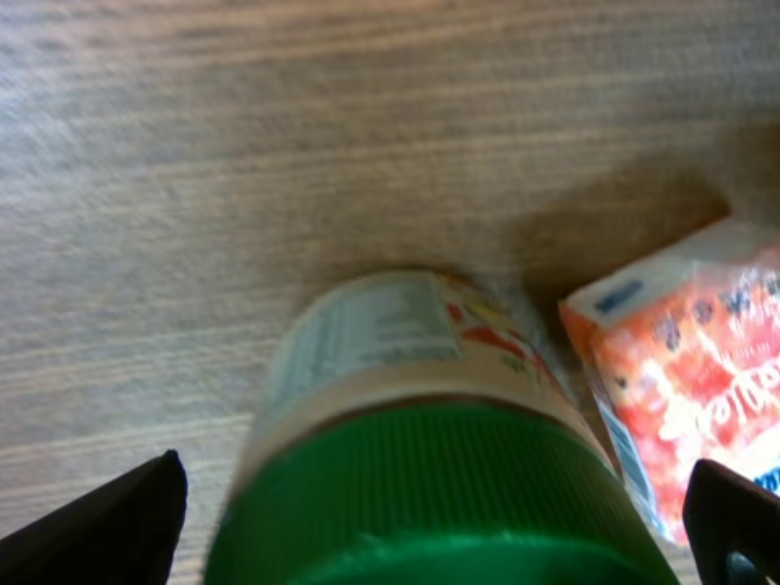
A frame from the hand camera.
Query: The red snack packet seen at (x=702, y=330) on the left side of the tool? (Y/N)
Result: N.
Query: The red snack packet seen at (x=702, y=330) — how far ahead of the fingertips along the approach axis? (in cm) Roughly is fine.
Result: 3 cm.
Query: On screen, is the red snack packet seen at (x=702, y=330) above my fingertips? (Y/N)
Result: Y.
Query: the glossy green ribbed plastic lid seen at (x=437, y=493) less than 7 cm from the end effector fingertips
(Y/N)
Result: Y.
